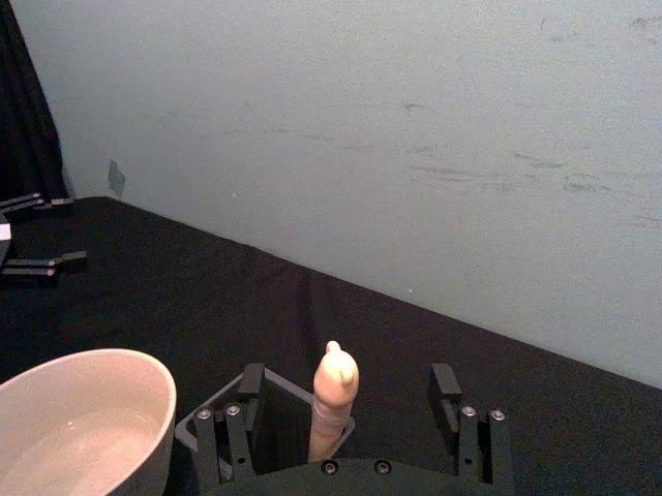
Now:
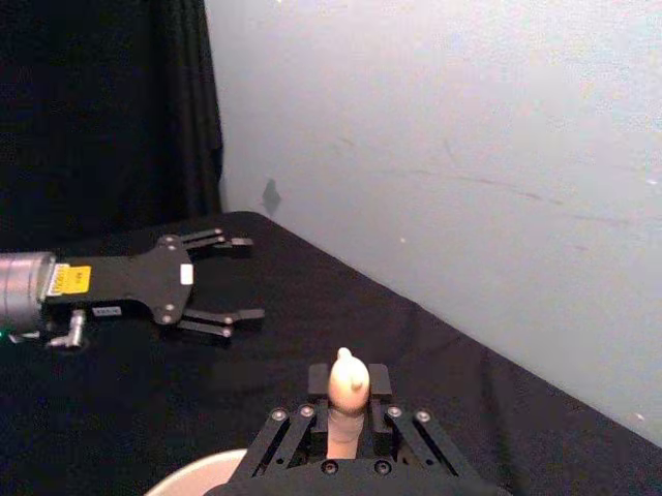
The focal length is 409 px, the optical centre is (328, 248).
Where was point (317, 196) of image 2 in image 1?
[156, 170]
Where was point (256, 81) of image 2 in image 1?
[77, 63]
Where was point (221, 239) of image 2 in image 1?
[40, 201]
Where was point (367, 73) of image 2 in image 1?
[177, 48]
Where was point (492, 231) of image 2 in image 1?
[295, 172]
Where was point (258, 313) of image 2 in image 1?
[80, 254]
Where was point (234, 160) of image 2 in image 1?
[72, 148]
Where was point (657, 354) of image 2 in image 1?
[409, 241]
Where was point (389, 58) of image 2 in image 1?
[192, 32]
